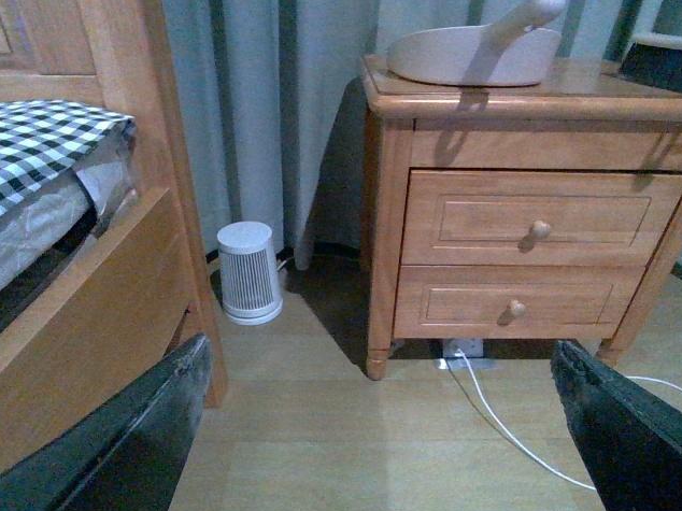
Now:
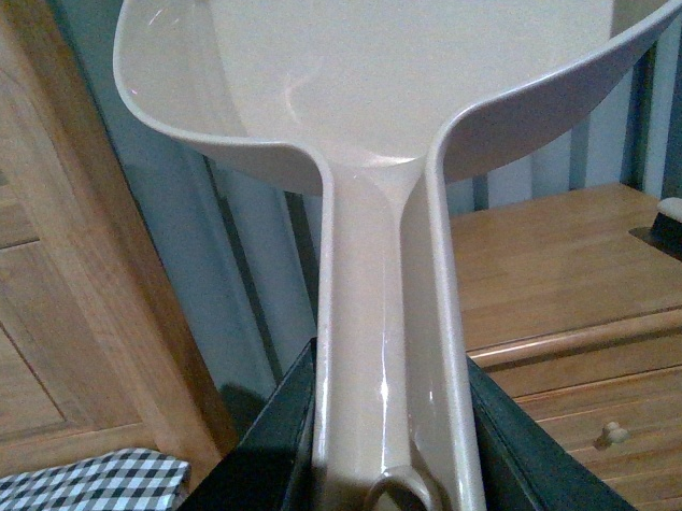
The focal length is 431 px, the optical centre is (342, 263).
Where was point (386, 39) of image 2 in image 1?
out of view
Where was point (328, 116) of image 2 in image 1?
out of view
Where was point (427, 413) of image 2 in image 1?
moved
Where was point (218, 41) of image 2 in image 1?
out of view
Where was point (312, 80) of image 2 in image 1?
out of view
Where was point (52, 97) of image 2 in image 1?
out of view
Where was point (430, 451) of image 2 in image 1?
moved
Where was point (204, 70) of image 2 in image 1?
out of view
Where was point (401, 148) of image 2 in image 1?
out of view
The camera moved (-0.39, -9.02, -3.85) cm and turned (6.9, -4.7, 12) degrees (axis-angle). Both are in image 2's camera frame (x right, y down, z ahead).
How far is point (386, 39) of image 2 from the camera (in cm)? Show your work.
In image 1: out of view, so can't triangulate
Depth by eye: about 18.7 cm
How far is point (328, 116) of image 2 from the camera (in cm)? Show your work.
In image 1: out of view, so can't triangulate
Depth by eye: about 18.8 cm
